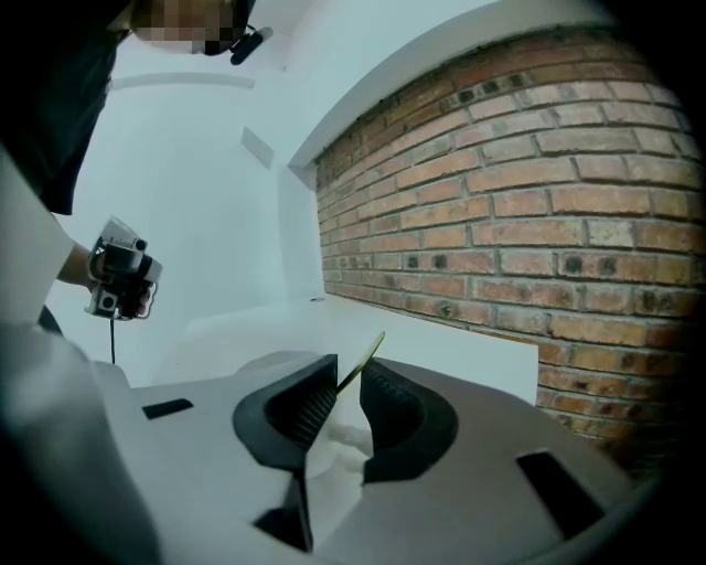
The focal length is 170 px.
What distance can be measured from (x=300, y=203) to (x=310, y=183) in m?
0.127

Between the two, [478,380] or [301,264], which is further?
[301,264]

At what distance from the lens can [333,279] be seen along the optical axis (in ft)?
2.554

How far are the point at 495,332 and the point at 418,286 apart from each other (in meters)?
0.227

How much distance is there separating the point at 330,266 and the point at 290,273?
19.6 centimetres

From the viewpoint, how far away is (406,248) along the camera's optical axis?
0.463 metres

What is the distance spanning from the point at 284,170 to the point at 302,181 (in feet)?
0.360

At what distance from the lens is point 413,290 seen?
0.466 m

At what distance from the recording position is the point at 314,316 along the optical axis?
54.0cm

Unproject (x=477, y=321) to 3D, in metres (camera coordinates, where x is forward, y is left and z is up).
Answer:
(0.335, -0.292, -0.097)

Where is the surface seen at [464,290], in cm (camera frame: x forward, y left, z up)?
(35.2, -26.5, -2.5)

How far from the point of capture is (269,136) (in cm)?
64.8

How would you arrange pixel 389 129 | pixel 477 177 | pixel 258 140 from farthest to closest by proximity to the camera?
pixel 258 140 > pixel 389 129 > pixel 477 177

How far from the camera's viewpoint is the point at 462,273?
351mm

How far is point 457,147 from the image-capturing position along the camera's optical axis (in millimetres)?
298

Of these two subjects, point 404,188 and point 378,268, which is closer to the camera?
point 404,188

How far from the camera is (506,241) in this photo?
0.266 meters

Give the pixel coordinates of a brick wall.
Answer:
(519, 199)
